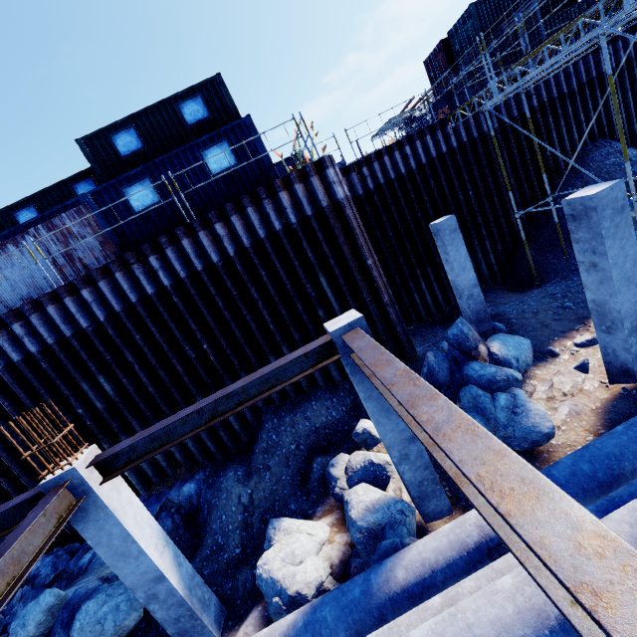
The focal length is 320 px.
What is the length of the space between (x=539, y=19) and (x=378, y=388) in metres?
18.2

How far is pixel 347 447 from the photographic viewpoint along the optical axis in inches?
346

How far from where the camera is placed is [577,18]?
761cm

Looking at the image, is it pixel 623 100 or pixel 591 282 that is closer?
pixel 591 282

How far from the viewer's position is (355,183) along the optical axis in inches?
515

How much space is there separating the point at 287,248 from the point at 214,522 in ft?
24.7

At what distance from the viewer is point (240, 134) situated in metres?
10.7

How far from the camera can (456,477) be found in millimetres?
2344

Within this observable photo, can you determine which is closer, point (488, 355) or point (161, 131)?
point (488, 355)

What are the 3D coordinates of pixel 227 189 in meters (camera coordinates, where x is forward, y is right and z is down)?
(11.01, -3.15, -4.45)

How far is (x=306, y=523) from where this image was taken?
6.89m

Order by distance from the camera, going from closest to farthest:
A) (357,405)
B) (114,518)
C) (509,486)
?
(509,486) → (114,518) → (357,405)

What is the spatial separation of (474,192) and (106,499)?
1610 cm

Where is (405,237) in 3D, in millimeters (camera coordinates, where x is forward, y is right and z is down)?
(13867, 3792, -3532)

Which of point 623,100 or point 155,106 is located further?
point 623,100

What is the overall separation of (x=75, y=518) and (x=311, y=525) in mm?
4327

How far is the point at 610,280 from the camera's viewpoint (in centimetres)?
579

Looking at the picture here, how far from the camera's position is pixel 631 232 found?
5605 millimetres

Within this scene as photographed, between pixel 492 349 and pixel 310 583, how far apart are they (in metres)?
6.77

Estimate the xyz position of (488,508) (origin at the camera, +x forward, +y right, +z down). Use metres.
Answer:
(2.04, 1.09, 1.22)

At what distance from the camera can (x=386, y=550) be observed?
5.34 m

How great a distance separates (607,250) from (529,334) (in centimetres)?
526

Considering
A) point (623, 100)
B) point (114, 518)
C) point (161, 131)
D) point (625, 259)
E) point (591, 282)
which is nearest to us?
point (114, 518)
